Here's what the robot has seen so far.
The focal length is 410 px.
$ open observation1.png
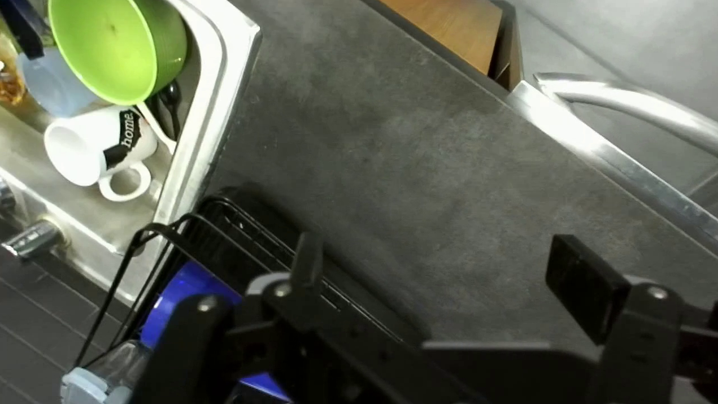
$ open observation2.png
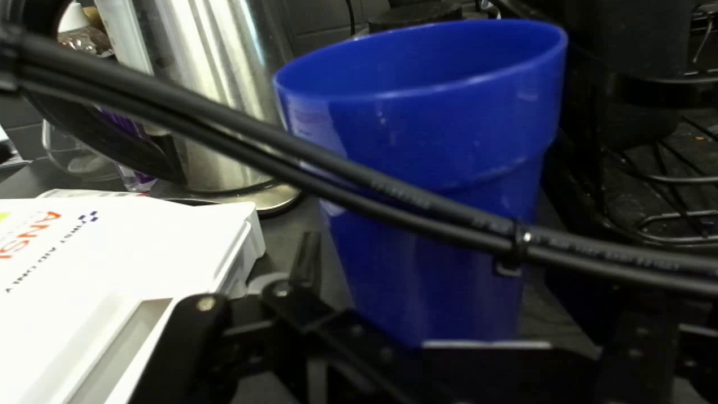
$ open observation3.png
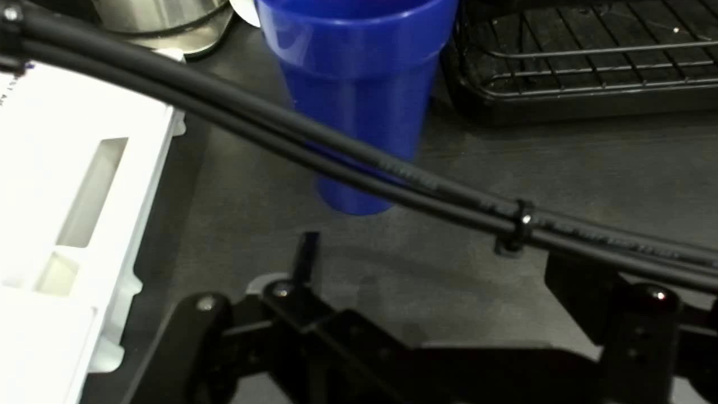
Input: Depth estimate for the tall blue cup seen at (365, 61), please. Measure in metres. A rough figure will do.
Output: about 0.17 m
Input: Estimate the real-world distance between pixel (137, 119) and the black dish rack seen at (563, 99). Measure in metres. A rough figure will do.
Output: about 0.27 m
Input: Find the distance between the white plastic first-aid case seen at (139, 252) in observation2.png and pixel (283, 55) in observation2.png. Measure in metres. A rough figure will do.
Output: about 0.20 m
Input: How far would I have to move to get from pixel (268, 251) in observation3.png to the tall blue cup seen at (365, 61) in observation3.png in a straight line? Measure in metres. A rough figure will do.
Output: about 0.14 m
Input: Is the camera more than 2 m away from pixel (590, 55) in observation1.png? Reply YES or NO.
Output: NO
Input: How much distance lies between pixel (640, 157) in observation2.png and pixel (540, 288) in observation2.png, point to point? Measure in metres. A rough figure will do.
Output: about 0.13 m
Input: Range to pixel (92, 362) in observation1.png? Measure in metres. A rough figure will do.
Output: about 0.44 m
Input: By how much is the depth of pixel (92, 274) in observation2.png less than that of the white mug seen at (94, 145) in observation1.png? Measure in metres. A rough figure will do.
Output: 0.35 m
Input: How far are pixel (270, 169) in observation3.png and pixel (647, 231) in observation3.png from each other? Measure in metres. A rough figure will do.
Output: about 0.26 m
